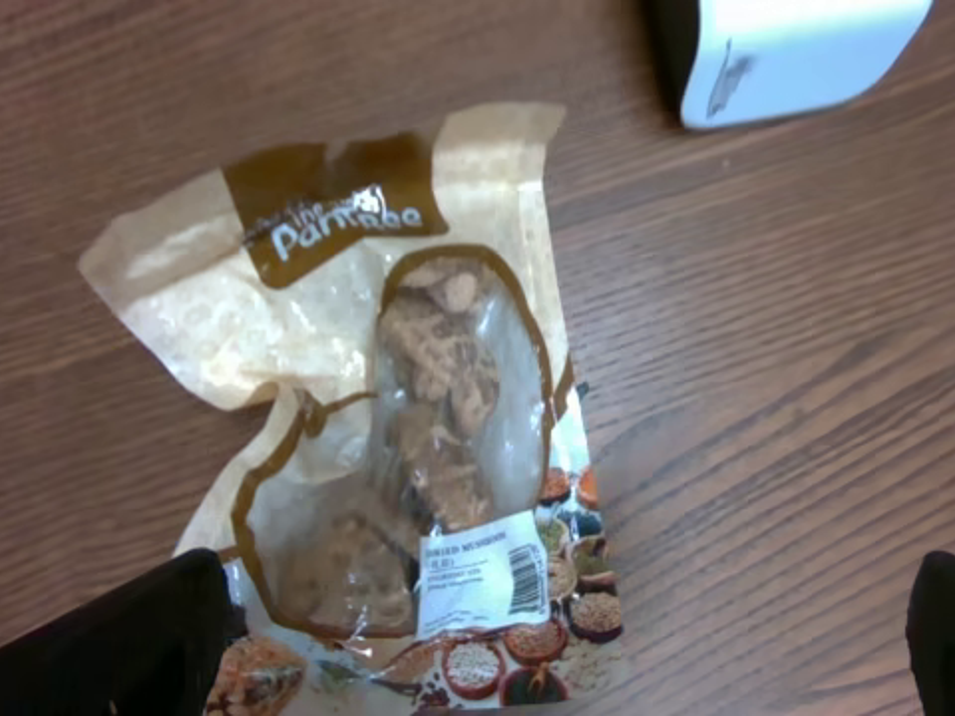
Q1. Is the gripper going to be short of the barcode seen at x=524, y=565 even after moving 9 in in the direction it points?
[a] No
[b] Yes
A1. a

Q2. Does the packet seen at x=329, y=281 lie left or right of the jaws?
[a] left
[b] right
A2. a

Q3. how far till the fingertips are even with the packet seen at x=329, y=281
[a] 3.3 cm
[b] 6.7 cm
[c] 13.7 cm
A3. c

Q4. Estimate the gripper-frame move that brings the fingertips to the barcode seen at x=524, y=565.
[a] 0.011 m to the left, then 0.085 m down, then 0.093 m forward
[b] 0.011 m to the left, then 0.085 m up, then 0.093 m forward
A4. a

